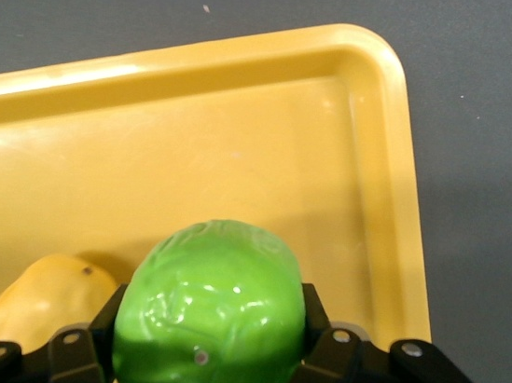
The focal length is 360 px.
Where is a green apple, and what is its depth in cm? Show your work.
Pixel: (208, 311)
Endpoints: (118, 309), (305, 309)
Span in the image = 305 - 118 = 187 px
True span ≈ 6.5 cm
Distance from the camera = focal length × true span / span in the image = 360 × 6.5 / 187 = 12.5 cm
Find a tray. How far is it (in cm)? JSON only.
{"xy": [212, 138], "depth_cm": 22.9}
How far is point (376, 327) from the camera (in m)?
0.23
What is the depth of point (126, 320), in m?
0.12
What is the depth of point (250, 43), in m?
0.20
